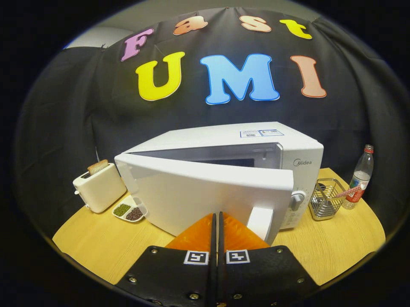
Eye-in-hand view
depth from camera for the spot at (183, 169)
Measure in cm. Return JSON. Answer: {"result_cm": 15.5}
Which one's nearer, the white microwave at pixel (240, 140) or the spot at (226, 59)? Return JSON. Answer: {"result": "white microwave at pixel (240, 140)"}
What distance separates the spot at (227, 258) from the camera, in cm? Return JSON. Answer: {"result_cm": 5.9}
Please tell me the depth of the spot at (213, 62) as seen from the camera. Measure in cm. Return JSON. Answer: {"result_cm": 55.0}
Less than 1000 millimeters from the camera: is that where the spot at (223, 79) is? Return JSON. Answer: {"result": true}
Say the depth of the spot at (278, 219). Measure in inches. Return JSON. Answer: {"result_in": 4.6}
